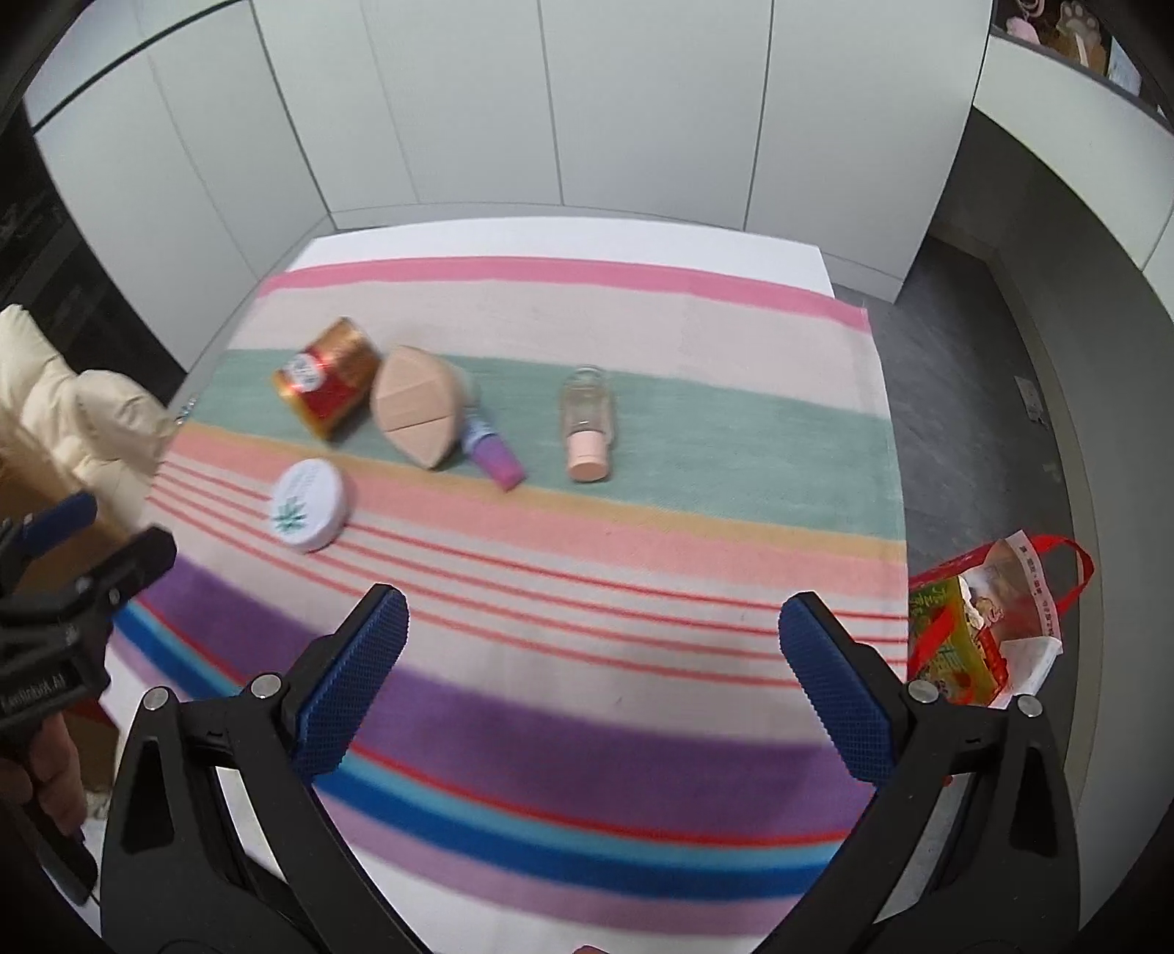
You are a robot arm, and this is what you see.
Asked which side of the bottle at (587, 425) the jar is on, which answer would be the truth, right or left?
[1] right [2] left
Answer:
[2] left
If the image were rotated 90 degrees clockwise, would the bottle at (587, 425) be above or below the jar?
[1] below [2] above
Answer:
[1] below
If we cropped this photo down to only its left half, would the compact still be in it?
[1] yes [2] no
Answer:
[1] yes
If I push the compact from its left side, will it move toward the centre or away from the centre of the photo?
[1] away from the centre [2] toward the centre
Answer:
[2] toward the centre
